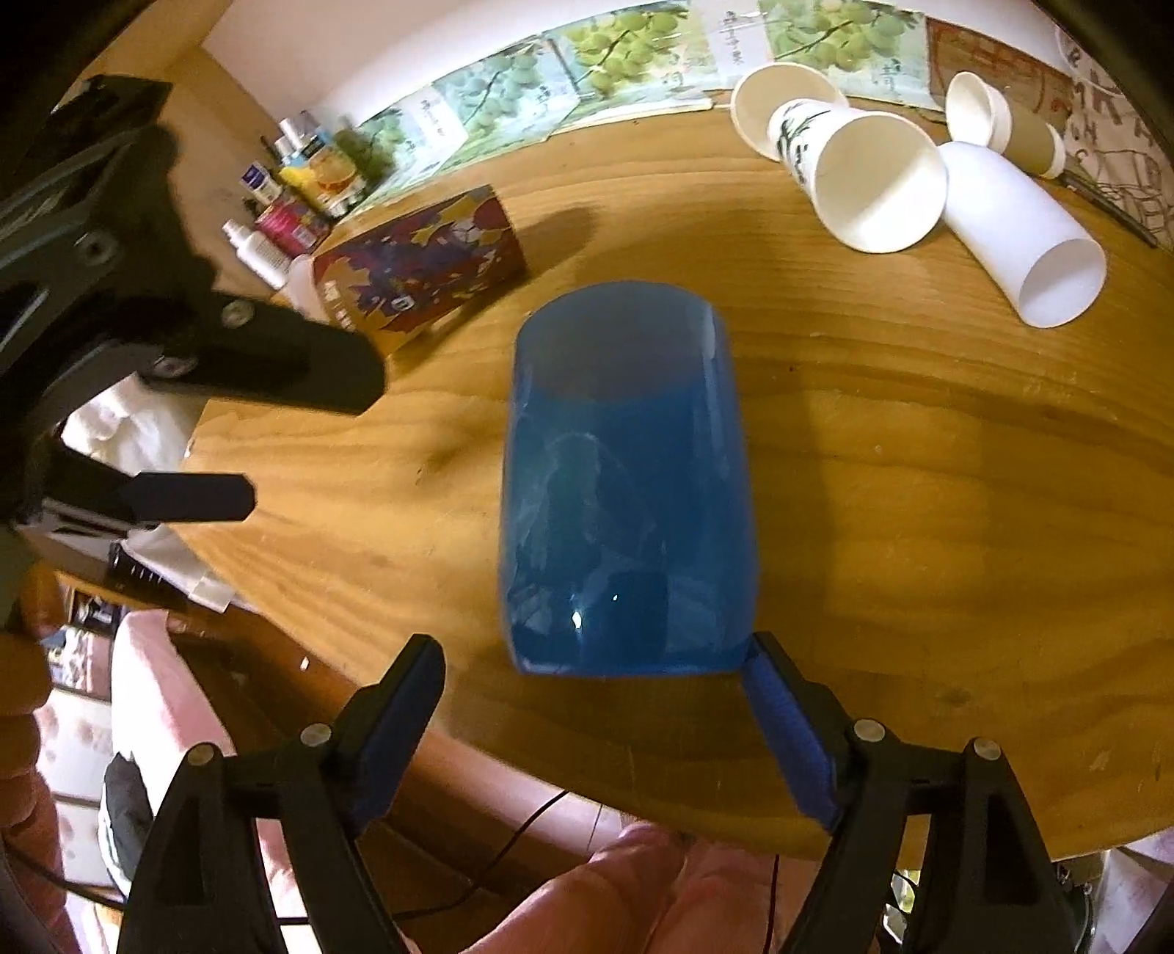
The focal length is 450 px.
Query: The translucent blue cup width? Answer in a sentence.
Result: The translucent blue cup measures 60 mm across.
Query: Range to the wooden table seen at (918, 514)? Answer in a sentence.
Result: The wooden table has a depth from the camera of 120 mm.
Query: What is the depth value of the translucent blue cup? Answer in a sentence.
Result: The translucent blue cup has a depth from the camera of 98 mm.
